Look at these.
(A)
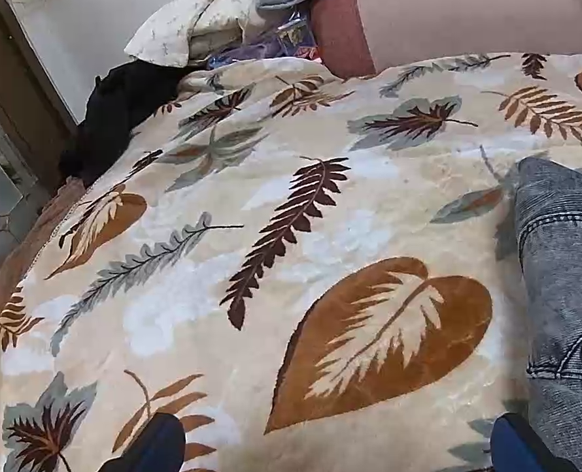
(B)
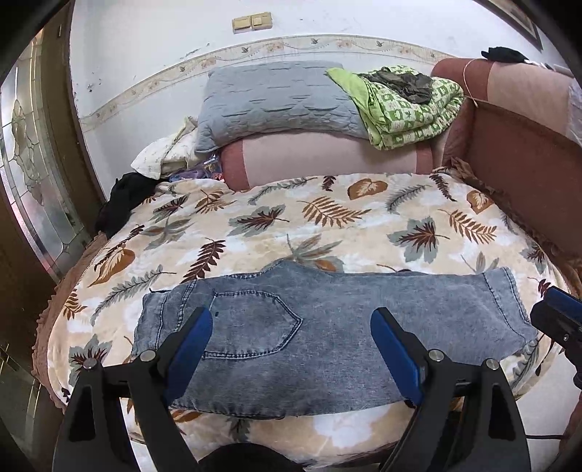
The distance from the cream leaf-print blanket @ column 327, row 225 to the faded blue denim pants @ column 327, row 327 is 10.8 in.
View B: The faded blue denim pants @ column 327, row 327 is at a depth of 11.1 in.
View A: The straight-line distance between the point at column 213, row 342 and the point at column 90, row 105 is 26.9 in.
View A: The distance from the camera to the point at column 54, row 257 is 20.0 in.
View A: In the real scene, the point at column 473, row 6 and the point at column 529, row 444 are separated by 27.6 in, point to point.
